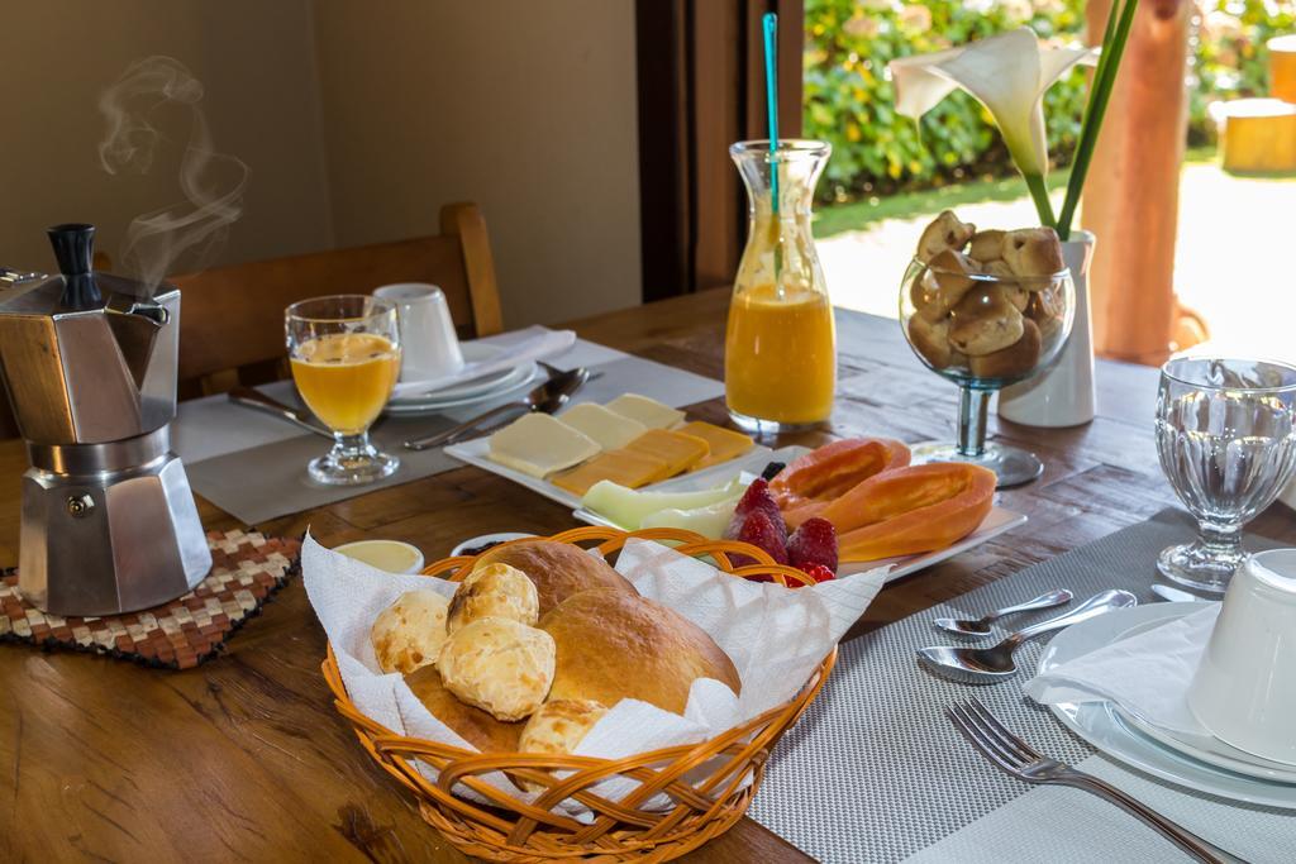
Question: What is the distance between the camera and the bread loaf seen at (x=630, y=650) (centimetres)? Use a full sentence.
Answer: The z-distance from the camera to the bread loaf seen at (x=630, y=650) is 94.2 centimetres.

Question: What is the distance between the camera and the glass carafe of orange juice (centimetres)? Use a full sentence.
Answer: The z-distance from the camera to the glass carafe of orange juice is 150.0 centimetres.

Question: What is the distance between the camera and the silver spoon seen at (x=1004, y=650) (centimetres)? Use a full sentence.
Answer: The z-distance from the camera to the silver spoon seen at (x=1004, y=650) is 111.3 centimetres.

Question: What does the glass carafe of orange juice measure across (centimetres)? Use a full sentence.
Answer: The span of the glass carafe of orange juice from edge to edge is 7.0 centimetres.

